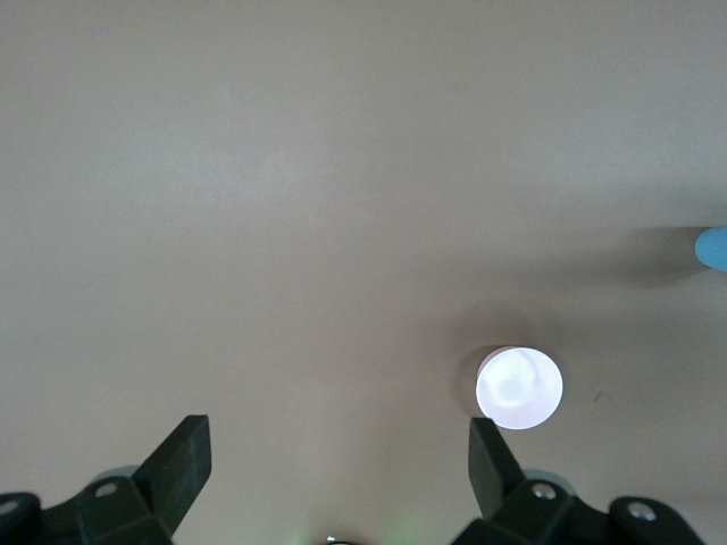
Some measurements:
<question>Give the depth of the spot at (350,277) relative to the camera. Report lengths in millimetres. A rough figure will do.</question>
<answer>That's 629 mm.</answer>
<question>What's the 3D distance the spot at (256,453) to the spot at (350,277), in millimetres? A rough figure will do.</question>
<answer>It's about 310 mm.</answer>
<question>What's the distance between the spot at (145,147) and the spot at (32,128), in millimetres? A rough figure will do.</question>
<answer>Looks like 160 mm.</answer>
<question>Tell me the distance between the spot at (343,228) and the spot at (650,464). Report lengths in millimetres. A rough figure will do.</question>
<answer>My estimate is 585 mm.</answer>
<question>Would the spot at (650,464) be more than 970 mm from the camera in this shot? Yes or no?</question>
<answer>No</answer>
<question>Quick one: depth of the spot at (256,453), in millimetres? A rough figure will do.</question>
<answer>672 mm from the camera.</answer>
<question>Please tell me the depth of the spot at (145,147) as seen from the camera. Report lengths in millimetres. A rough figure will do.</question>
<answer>The camera is 607 mm from the spot at (145,147).</answer>
